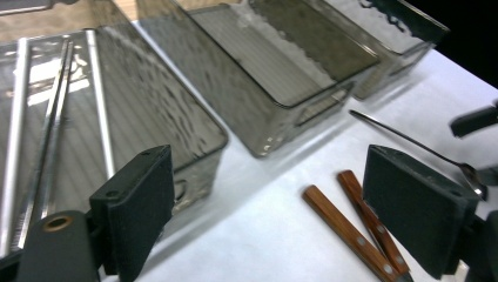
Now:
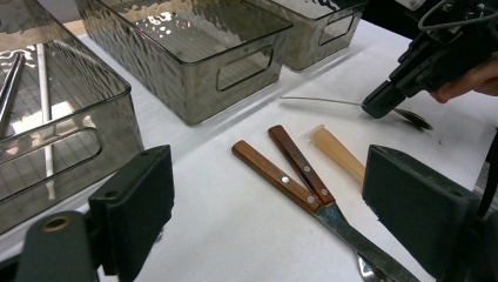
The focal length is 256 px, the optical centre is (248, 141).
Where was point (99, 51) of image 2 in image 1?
[152, 46]
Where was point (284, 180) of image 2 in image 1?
[360, 241]
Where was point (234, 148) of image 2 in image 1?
[306, 194]
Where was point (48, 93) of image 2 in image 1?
[105, 98]
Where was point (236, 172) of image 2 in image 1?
[307, 221]
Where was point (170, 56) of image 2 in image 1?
[262, 93]
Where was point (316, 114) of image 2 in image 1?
hidden
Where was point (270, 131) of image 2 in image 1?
[340, 175]
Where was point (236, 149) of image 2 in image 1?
[308, 196]
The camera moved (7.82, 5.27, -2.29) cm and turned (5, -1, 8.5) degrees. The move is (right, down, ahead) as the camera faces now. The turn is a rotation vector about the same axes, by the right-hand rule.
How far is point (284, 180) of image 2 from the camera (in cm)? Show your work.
Same point in image 1: (360, 241)
Lens distortion: small
Without the rotation = (360, 241) rotated by (-5, 1, -8.5) degrees = (385, 249)
Shift in x = 385 - 284 = 101 px
Pixels from centre = 385 - 248 = 137 px
Depth = (focal length * move right - pixels from centre * move ahead) / shift = (256 * 7.82 - 137 * (-2.29)) / 101 = (2001.92 - (-313.73)) / 101 = 2315.65 / 101 = 22.9 cm
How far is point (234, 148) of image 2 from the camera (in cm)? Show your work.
Same point in image 1: (306, 194)
Lens distortion: small
Without the rotation = (306, 194) rotated by (-5, 1, -8.5) degrees = (321, 208)
Shift in x = 321 - 234 = 87 px
Pixels from centre = 321 - 248 = 73 px
Depth = (focal length * move right - pixels from centre * move ahead) / shift = (256 * 7.82 - 73 * (-2.29)) / 87 = (2001.92 - (-167.17)) / 87 = 2169.09 / 87 = 24.9 cm
